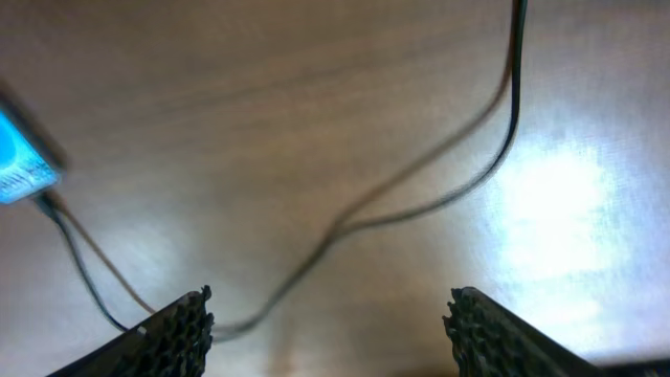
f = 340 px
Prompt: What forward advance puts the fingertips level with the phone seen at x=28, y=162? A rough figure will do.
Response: About 16 cm, forward only.

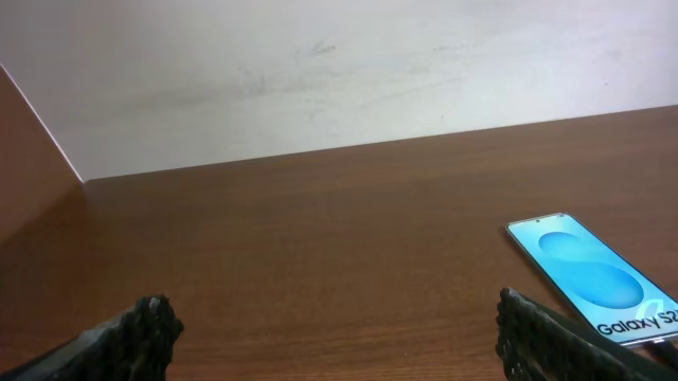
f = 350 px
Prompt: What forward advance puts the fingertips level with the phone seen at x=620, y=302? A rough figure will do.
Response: About 13 cm, forward only.

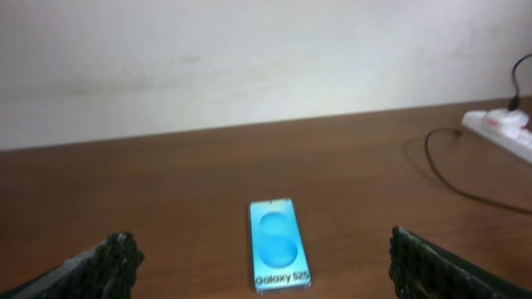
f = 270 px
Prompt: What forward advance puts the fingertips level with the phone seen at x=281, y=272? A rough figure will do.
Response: About 15 cm, forward only.

